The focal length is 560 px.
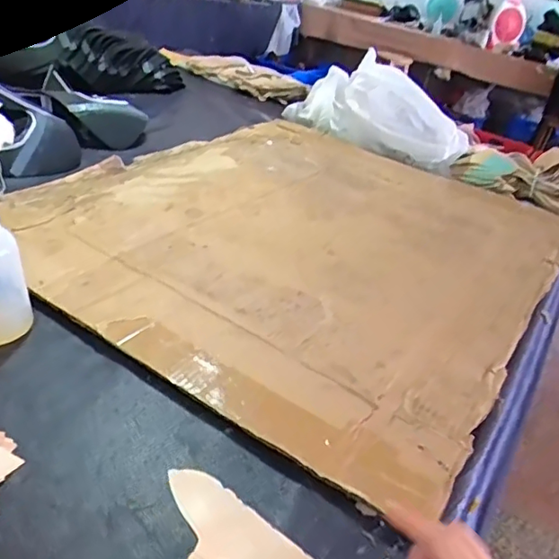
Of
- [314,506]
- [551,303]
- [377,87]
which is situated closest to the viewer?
[314,506]

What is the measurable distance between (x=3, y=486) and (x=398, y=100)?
1065mm

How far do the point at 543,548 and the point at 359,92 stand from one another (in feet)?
3.827

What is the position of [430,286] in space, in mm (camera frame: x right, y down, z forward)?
(176, 8, 647)

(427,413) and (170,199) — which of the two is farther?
(170,199)

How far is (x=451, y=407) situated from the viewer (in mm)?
497

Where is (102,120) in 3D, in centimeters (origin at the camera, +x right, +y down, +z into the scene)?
(-30.1, -26.9, 94.7)

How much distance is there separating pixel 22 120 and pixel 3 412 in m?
0.520

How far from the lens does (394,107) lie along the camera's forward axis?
1.217 meters

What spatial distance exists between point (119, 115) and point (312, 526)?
787 millimetres

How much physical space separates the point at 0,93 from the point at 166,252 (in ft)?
1.382

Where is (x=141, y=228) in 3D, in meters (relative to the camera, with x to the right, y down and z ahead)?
(-0.173, -0.064, 0.701)

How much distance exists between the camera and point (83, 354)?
50.8 cm

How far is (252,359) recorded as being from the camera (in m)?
0.518

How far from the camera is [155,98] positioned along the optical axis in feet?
4.080

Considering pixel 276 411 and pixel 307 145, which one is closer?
pixel 276 411

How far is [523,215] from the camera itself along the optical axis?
3.068 ft

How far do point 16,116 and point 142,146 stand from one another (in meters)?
0.231

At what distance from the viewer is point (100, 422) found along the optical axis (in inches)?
17.39

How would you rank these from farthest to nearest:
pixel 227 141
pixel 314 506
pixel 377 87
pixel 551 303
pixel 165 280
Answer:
1. pixel 377 87
2. pixel 227 141
3. pixel 551 303
4. pixel 165 280
5. pixel 314 506

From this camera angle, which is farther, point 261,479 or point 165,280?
point 165,280

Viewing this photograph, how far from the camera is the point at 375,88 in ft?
4.039

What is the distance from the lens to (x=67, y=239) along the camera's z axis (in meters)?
0.643
